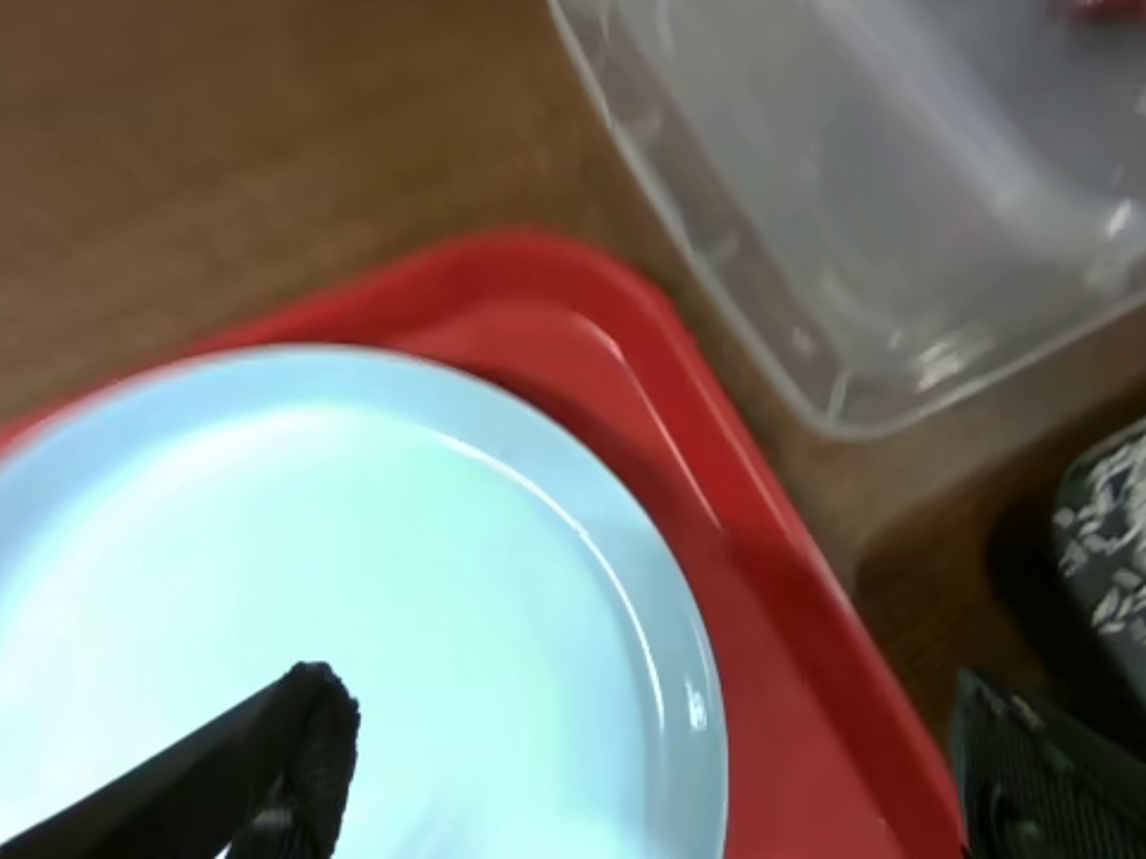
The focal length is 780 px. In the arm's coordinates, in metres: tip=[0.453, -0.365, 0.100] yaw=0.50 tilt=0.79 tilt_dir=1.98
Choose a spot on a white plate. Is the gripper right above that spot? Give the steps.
White plate: pixel (297, 549)
Going straight down, the gripper lands at: (609, 699)
Gap right in the image ≈ -0.076 m
Gap up in the image ≈ 0.032 m
Image right, in the arm's axes = (cos(yaw), sin(yaw)) = (cos(0.50), sin(0.50)) = (0.878, 0.479)
Image up, in the arm's axes = (-sin(yaw), cos(yaw)) = (-0.479, 0.878)
Move = gap right × image right + gap up × image up = -0.076 × (0.878, 0.479) + 0.032 × (-0.479, 0.878) = (-0.082, -0.008) m
Goal = tip + move = (0.453, -0.365) + (-0.082, -0.008) = (0.371, -0.373) m
Distance to move = √((-0.082)² + (-0.008)²) = 0.082 m
Lined up (within 0.02 m)? 0.082 ≥ 0.02, so no
